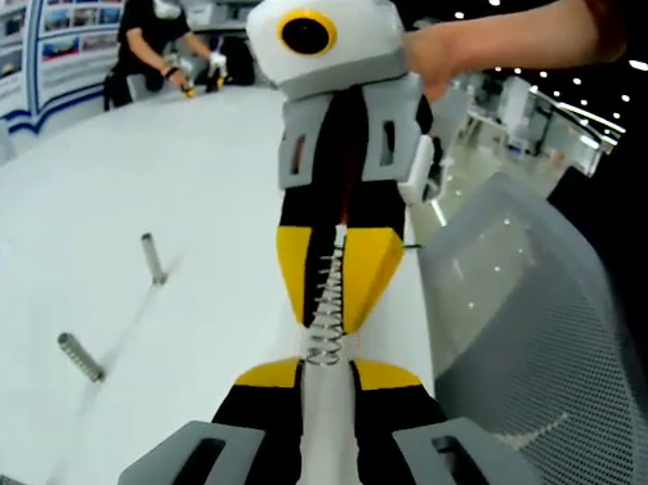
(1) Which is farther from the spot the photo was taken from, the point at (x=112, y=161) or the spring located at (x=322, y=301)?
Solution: That's the point at (x=112, y=161).
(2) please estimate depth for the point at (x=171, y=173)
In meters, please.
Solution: The point at (x=171, y=173) sits about 0.427 m away.
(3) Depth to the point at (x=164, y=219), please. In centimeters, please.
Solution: Roughly 32.1 cm.
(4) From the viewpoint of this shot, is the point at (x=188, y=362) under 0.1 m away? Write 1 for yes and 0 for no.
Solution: 0
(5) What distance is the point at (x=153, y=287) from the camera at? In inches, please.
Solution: Looks like 9.2 in.
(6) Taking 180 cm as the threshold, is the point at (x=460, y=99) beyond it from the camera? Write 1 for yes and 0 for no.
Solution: 0
